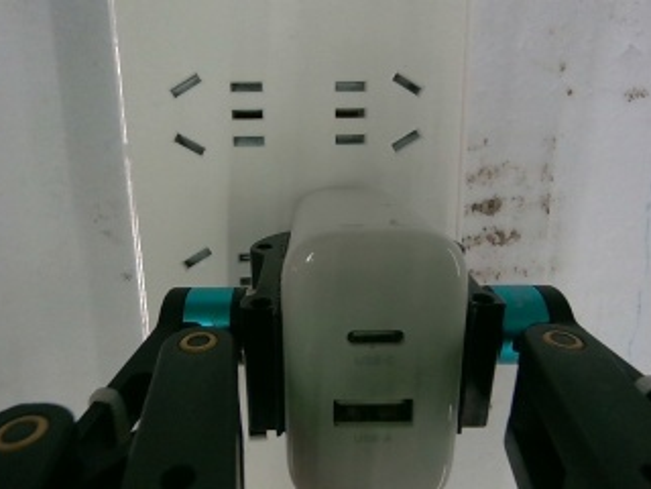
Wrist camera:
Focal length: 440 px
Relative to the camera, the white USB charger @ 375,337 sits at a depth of 0.072 m.
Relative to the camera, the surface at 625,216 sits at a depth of 0.157 m.
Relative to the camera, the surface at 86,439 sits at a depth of 0.059 m.
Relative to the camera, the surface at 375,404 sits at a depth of 0.075 m.
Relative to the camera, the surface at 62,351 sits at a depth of 0.141 m.
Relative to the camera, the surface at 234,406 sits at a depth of 0.057 m.
